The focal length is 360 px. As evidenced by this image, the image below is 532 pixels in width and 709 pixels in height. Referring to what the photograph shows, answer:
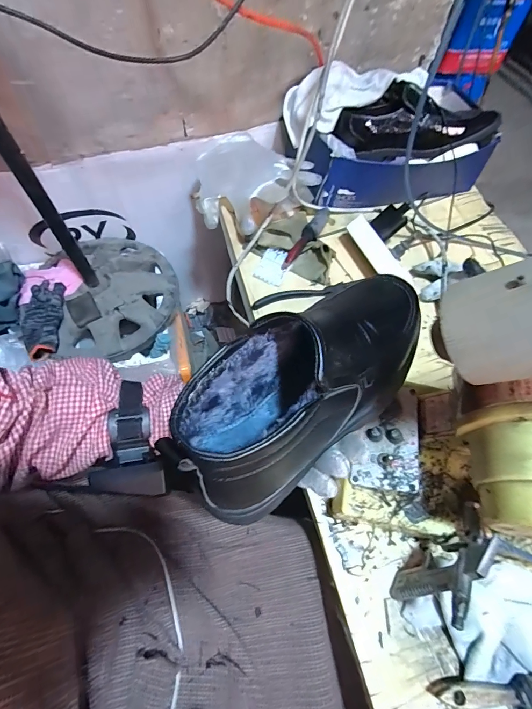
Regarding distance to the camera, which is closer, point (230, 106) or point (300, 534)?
point (300, 534)

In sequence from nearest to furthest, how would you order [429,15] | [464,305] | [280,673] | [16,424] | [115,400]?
1. [464,305]
2. [16,424]
3. [115,400]
4. [280,673]
5. [429,15]

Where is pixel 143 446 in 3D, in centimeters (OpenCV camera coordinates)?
(-11.5, 8.7, 33.8)

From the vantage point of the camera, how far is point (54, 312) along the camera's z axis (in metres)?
0.630

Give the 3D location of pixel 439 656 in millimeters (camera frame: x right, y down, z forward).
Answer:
(174, 302, 359)

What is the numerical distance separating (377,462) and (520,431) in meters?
0.137

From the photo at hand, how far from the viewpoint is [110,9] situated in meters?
0.482

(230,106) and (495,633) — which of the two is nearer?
(495,633)

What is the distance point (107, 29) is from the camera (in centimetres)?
49.4

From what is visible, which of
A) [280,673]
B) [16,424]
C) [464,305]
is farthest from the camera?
[280,673]

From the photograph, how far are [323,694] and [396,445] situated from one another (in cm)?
27.6

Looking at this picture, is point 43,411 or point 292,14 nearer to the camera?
point 43,411

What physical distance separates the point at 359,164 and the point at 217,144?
0.259 metres

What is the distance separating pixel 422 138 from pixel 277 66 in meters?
0.271

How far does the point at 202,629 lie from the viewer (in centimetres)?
38.6

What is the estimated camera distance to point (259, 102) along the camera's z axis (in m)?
0.643

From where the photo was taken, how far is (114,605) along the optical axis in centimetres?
34.7

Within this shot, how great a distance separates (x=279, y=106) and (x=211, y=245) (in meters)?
0.329

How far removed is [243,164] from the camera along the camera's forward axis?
24.91 inches

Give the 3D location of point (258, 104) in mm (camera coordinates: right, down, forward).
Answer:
(-14, -449, 646)

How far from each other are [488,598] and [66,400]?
0.448 meters

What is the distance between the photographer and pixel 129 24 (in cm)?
49.9

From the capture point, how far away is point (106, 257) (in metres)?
0.708
